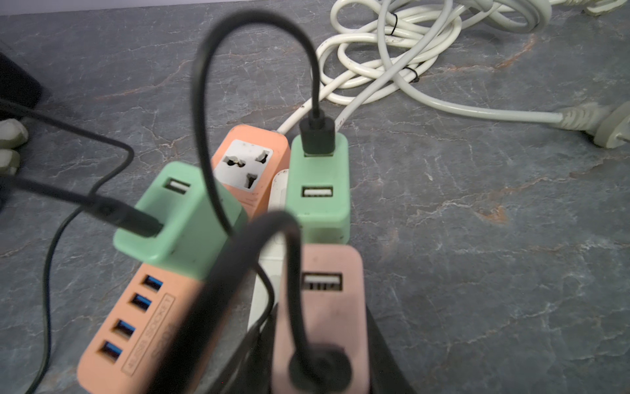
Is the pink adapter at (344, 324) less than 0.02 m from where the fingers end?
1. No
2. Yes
1.

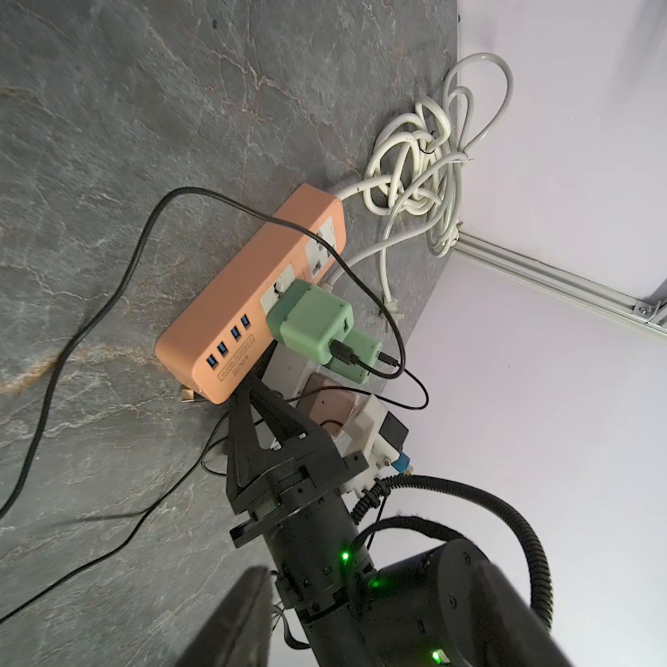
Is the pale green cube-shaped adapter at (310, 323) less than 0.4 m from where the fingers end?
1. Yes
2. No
1.

